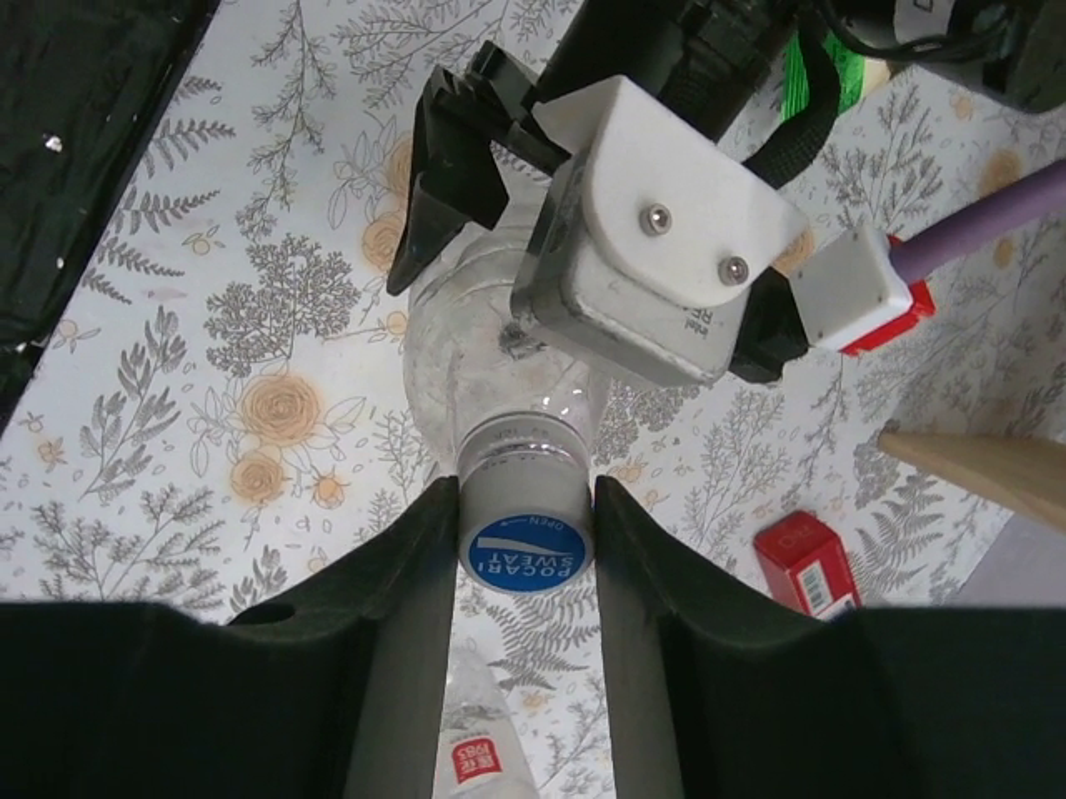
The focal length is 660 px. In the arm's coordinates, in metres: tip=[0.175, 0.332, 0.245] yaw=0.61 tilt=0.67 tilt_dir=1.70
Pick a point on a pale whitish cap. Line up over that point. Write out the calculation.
Pale whitish cap: at (527, 498)
Spot straight below the gripper: (527, 490)
Offset right in the image ≈ -0.006 m
Offset up in the image ≈ 0.008 m
Image right, in the arm's axes = (cos(yaw), sin(yaw)) = (cos(0.61), sin(0.61)) = (0.820, 0.573)
Image up, in the arm's axes = (-sin(yaw), cos(yaw)) = (-0.573, 0.820)
Move = offset right * image right + offset up * image up = -0.006 * (0.820, 0.573) + 0.008 * (-0.573, 0.820) = (-0.010, 0.003) m
Goal = tip + move = (0.175, 0.332) + (-0.010, 0.003) = (0.165, 0.335) m
Distance to move = sqrt((-0.010)^2 + 0.003^2) = 0.010 m
Lined up to begin with (within 0.02 m)? 0.010 < 0.02, so yes
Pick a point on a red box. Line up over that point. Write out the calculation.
Red box: at (801, 553)
Spot straight below the gripper: (527, 490)
Offset right in the image ≈ 0.269 m
Offset up in the image ≈ -0.170 m
Image right, in the arm's axes = (cos(yaw), sin(yaw)) = (cos(0.61), sin(0.61)) = (0.820, 0.573)
Image up, in the arm's axes = (-sin(yaw), cos(yaw)) = (-0.573, 0.820)
Move = offset right * image right + offset up * image up = 0.269 * (0.820, 0.573) + (-0.170) * (-0.573, 0.820) = (0.318, 0.015) m
Goal = tip + move = (0.175, 0.332) + (0.318, 0.015) = (0.493, 0.347) m
Distance to move = sqrt(0.318^2 + 0.015^2) = 0.318 m
Lined up to begin with (within 0.02 m)? 0.318 >= 0.02, so no
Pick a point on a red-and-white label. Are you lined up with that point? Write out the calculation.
Red-and-white label: at (475, 758)
Spot straight below the gripper: (527, 490)
Offset right in the image ≈ 0.019 m (as if seen from straight overhead; perspective puts the point's pixel left of the landing spot)
Offset up in the image ≈ -0.218 m
Image right, in the arm's axes = (cos(yaw), sin(yaw)) = (cos(0.61), sin(0.61)) = (0.820, 0.573)
Image up, in the arm's axes = (-sin(yaw), cos(yaw)) = (-0.573, 0.820)
Move = offset right * image right + offset up * image up = 0.019 * (0.820, 0.573) + (-0.218) * (-0.573, 0.820) = (0.140, -0.168) m
Goal = tip + move = (0.175, 0.332) + (0.140, -0.168) = (0.315, 0.164) m
Distance to move = sqrt(0.140^2 + (-0.168)^2) = 0.219 m
Lined up (within 0.02 m)? 0.219 >= 0.02, so no
